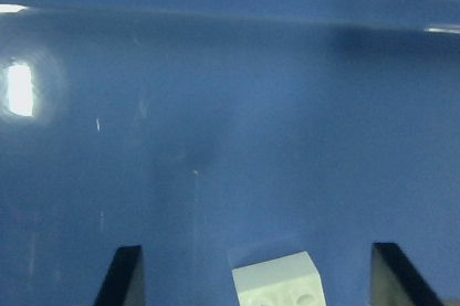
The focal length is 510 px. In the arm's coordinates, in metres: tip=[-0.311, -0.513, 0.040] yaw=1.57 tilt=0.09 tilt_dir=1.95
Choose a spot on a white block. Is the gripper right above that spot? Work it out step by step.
White block: at (280, 292)
Spot straight below the gripper: (237, 218)
Gap right in the image ≈ 0.014 m
Gap up in the image ≈ -0.022 m
Image right, in the arm's axes = (cos(yaw), sin(yaw)) = (cos(1.57), sin(1.57)) = (0.001, 1.000)
Image up, in the arm's axes = (-sin(yaw), cos(yaw)) = (-1.000, 0.001)
Move = gap right · image right + gap up · image up = 0.014 · (0.001, 1.000) + (-0.022) · (-1.000, 0.001) = (0.022, 0.014) m
Goal = tip + move = (-0.311, -0.513) + (0.022, 0.014) = (-0.289, -0.499) m
Length of the move = √(0.022² + 0.014²) = 0.026 m
Lined up (within 0.02 m)? 0.026 ≥ 0.02, so no
